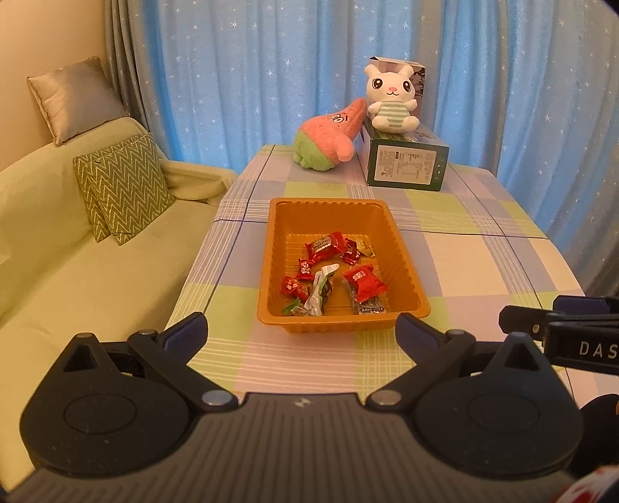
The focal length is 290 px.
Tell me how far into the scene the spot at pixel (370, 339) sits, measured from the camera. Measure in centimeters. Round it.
approximately 37 cm
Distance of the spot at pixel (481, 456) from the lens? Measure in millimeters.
approximately 35 mm
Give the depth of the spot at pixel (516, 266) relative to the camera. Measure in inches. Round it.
approximately 19 in
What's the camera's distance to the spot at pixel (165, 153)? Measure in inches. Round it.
approximately 54 in
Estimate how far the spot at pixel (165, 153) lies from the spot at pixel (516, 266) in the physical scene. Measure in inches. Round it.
approximately 62 in
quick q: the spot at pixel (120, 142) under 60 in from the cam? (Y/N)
Y
